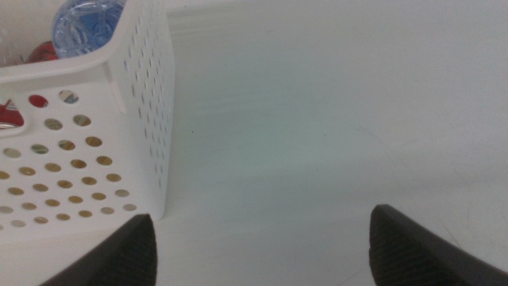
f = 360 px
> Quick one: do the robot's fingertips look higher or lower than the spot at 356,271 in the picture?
higher
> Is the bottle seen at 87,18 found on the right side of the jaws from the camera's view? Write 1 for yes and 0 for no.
0
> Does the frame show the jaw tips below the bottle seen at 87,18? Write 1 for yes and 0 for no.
1
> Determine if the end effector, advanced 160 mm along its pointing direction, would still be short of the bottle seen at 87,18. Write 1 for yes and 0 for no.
1
